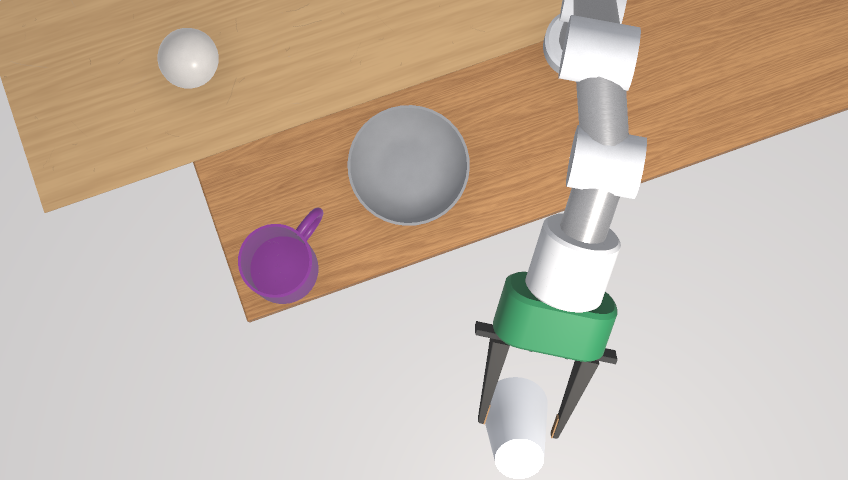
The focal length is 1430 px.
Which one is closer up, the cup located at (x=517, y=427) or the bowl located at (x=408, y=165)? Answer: cup
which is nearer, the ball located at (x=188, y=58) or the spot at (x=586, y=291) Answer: spot at (x=586, y=291)
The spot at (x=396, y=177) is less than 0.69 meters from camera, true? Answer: No
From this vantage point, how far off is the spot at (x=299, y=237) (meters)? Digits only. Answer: 1.53
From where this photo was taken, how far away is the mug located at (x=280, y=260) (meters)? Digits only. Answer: 1.59
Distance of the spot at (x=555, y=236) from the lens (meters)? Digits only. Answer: 1.25
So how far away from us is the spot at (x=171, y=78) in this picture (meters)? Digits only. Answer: 1.57
